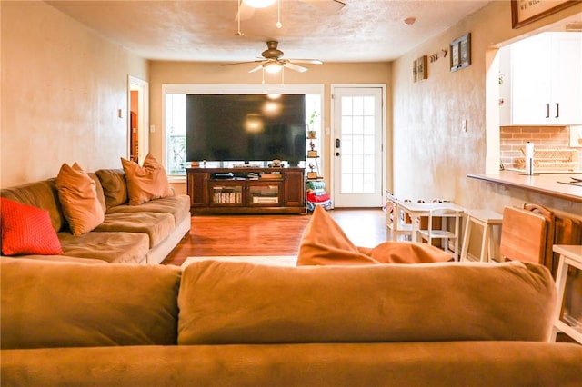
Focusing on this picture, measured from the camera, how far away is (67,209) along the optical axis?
11.7ft

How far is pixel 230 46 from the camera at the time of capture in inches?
246

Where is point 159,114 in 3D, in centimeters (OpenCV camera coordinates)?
(-221, -132, 770)

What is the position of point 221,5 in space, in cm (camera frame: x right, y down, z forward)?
(-65, -177, 430)

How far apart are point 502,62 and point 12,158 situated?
441 cm

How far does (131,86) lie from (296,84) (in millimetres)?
2749

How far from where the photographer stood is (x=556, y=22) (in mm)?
3184

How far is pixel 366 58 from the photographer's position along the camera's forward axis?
736cm

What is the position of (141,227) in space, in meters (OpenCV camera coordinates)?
(-1.23, 0.28, 3.75)

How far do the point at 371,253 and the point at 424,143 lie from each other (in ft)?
15.8

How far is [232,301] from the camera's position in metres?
1.03

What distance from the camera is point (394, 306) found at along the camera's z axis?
1.02 m

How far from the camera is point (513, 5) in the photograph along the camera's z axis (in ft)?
11.8

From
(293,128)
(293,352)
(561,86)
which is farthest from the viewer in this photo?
(293,128)

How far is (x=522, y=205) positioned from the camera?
11.7 ft

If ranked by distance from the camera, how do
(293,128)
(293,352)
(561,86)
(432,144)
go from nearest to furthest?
(293,352) → (561,86) → (432,144) → (293,128)

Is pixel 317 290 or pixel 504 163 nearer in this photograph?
pixel 317 290

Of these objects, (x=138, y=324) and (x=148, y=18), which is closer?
(x=138, y=324)

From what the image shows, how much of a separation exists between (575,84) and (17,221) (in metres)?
4.58

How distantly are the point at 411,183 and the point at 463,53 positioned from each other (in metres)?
2.33

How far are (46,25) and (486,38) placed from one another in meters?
4.06

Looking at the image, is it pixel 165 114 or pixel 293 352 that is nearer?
pixel 293 352

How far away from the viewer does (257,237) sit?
5582mm
